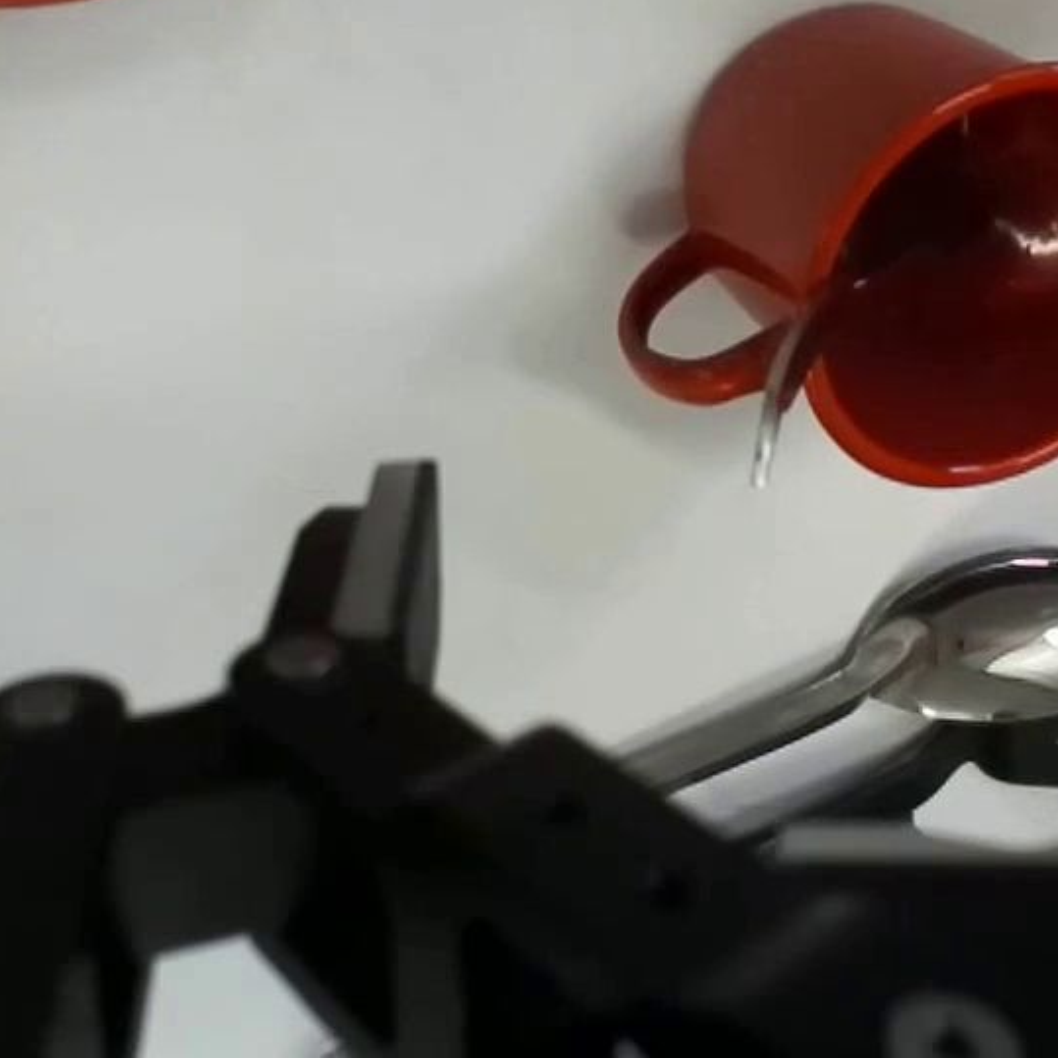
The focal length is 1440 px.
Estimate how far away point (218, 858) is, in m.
0.11
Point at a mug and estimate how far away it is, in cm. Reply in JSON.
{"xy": [943, 191], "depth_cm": 34.0}
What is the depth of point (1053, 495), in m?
0.42
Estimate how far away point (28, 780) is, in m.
0.10
